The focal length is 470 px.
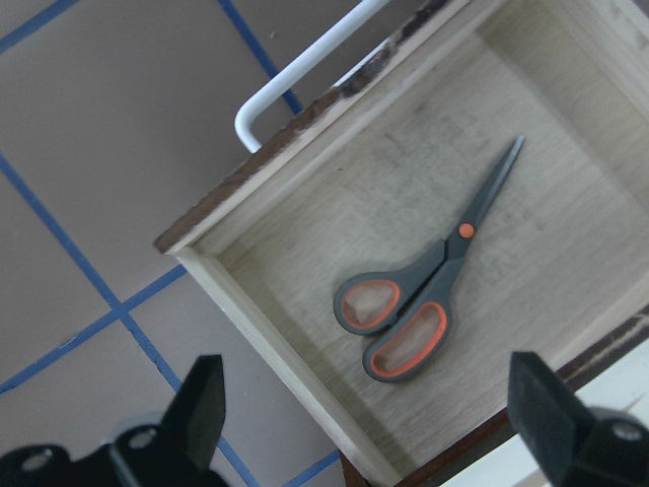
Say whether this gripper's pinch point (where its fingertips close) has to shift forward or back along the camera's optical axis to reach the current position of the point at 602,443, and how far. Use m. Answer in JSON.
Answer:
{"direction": "back", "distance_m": 0.067}

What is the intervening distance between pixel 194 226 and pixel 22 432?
1.083ft

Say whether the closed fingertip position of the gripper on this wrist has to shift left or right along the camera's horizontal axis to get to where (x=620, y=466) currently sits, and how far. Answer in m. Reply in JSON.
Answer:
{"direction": "right", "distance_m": 0.039}

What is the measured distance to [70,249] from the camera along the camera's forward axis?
0.421m

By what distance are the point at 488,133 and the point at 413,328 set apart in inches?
5.79

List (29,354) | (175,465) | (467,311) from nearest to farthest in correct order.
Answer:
(175,465) < (467,311) < (29,354)

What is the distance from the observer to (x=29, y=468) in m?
0.086

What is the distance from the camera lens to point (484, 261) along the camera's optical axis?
333mm

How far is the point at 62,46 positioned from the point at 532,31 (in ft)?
1.232

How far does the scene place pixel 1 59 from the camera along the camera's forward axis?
1.297ft

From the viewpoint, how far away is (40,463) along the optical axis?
88 millimetres

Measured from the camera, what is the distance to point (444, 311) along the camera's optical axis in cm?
32.2

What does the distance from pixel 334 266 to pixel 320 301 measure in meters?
0.027

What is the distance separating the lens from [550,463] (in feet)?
0.380

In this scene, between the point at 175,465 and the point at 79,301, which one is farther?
the point at 79,301

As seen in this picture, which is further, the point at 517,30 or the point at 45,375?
the point at 45,375

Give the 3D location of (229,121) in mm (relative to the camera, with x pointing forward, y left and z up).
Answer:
(420, 91, 107)

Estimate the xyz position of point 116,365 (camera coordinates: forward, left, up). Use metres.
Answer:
(0.439, 0.201, -0.115)

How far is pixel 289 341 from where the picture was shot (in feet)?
1.095

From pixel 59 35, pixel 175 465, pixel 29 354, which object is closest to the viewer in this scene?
pixel 175 465

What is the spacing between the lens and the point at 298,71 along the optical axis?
29.9 centimetres

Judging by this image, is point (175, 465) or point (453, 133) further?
point (453, 133)

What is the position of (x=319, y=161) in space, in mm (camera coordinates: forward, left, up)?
(331, 9, 56)

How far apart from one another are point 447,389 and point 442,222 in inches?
4.61

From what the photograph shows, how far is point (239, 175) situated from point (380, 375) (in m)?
0.163

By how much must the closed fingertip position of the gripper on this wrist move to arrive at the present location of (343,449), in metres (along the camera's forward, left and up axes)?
(0.128, 0.005, -0.087)

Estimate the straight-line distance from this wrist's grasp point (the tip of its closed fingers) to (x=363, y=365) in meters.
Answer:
0.171
